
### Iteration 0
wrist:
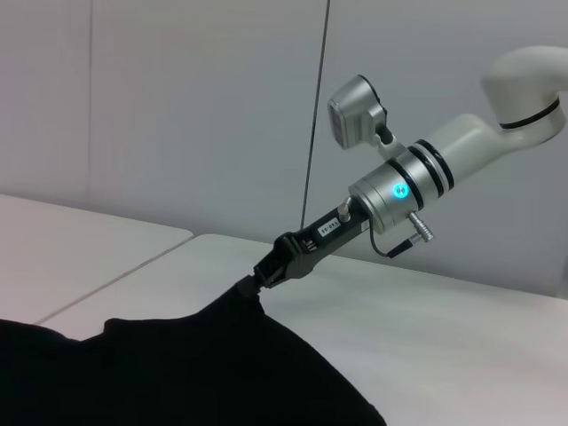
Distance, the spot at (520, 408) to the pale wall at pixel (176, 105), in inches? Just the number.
25.0

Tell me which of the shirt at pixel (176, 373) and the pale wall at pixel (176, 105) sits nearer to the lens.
shirt

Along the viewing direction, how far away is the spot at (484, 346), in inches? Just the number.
22.7


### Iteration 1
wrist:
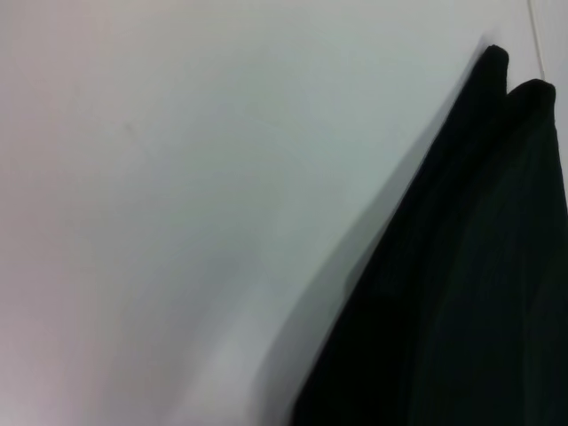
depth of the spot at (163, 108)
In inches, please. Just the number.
5.2

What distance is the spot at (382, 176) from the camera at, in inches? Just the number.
8.4

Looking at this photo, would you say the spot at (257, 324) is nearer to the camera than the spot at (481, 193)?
yes

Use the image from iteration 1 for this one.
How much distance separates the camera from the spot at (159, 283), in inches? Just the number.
5.4

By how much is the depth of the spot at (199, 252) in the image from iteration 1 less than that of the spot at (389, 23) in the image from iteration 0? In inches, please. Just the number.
24.0

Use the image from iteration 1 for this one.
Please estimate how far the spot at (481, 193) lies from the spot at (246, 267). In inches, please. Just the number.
5.1

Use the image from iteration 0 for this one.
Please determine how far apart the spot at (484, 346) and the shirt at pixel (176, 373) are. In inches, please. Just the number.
13.0

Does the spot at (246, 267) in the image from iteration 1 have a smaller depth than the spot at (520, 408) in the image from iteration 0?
yes

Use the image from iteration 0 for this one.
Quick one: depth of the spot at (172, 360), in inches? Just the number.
17.9

